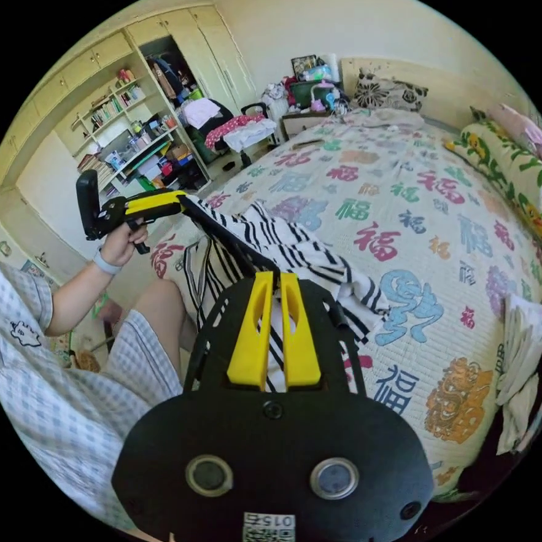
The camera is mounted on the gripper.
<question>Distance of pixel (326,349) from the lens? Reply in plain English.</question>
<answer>Measured from the camera, pixel (326,349) is 2.6 inches away.</answer>
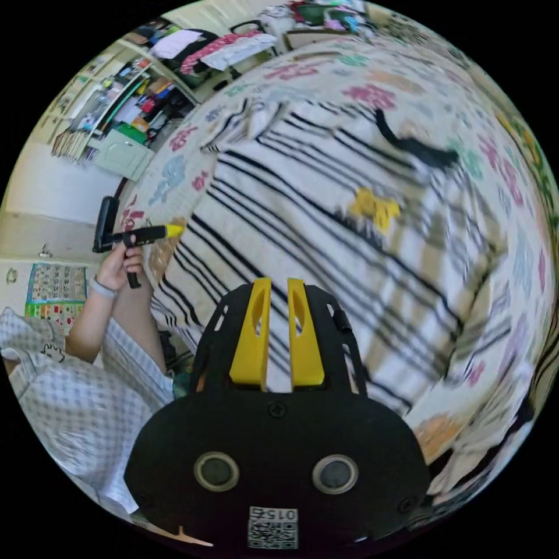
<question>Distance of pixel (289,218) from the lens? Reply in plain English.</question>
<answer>Measured from the camera, pixel (289,218) is 9.3 inches away.</answer>
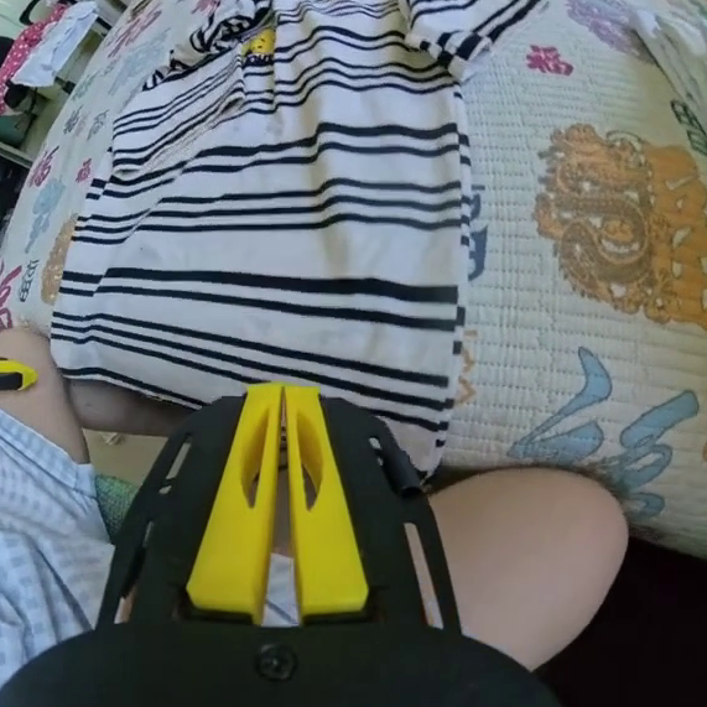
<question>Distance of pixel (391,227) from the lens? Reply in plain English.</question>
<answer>Measured from the camera, pixel (391,227) is 10.0 inches away.</answer>
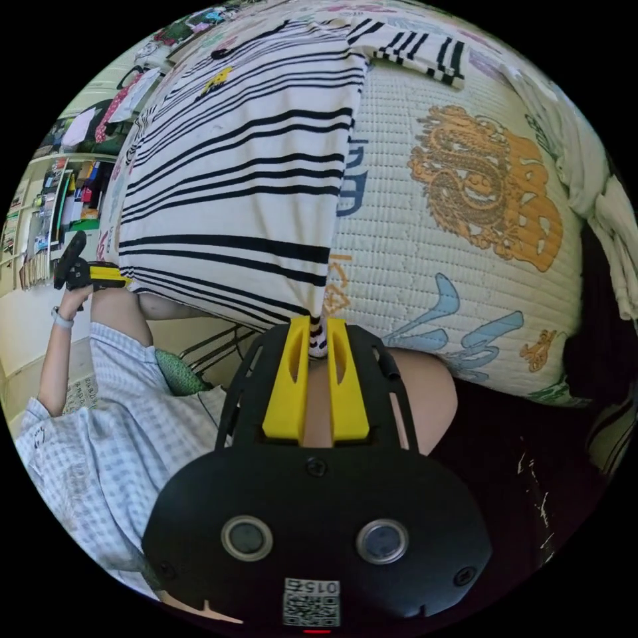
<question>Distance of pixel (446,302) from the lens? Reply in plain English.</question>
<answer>Measured from the camera, pixel (446,302) is 5.1 inches away.</answer>
